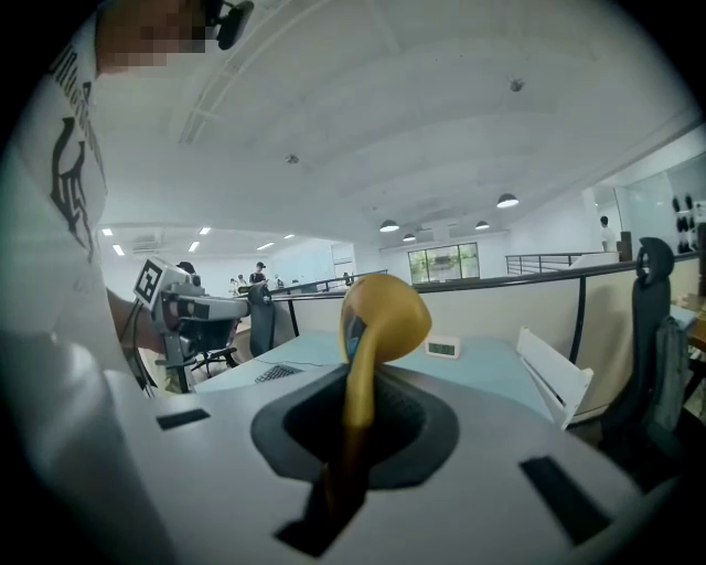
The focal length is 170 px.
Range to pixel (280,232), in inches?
~129.0 in
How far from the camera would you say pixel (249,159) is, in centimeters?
~227.6 cm
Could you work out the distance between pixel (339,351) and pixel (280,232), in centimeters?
~323.6 cm
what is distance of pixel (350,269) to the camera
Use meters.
~6.110 m
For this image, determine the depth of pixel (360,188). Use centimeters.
~410.0 cm
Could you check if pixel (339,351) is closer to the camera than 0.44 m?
No
